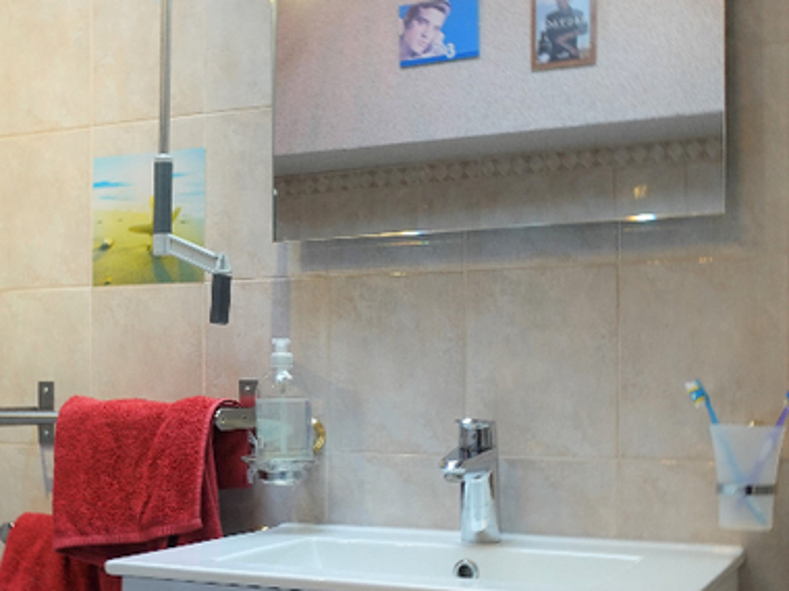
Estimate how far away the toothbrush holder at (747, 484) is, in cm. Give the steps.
Endpoints: (747, 425), (747, 531)
Real size ≈ 12.3 cm
Size in pixels = 531 − 425 = 106 px
Focal length ≈ 1240 px
Distance from the camera = focal length × real size / size in pixels = 1240 × 12.3 / 106 = 143.9 cm
